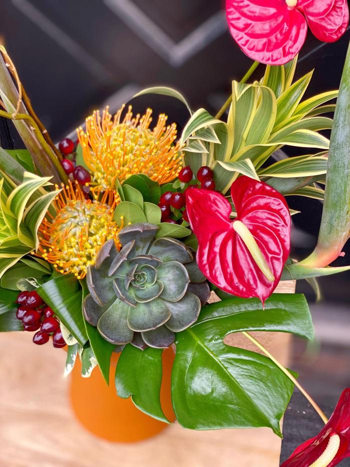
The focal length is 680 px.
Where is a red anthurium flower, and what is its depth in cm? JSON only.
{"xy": [241, 237], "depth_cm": 64.3}
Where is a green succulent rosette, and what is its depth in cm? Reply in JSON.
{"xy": [144, 289], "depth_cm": 68.3}
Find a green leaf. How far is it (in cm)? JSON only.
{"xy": [234, 367], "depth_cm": 69.0}
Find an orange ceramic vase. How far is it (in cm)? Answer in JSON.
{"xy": [115, 408], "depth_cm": 81.5}
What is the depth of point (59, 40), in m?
1.078
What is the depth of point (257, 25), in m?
0.598
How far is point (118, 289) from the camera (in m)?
0.671
